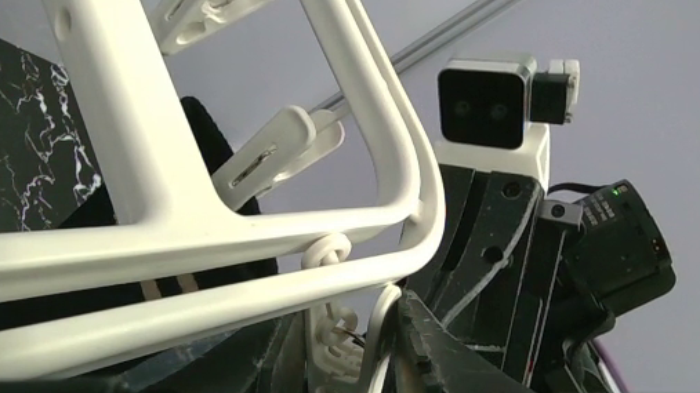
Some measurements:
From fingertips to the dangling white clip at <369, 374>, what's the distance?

Approximately 2.2 cm.

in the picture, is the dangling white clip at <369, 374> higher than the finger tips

No.

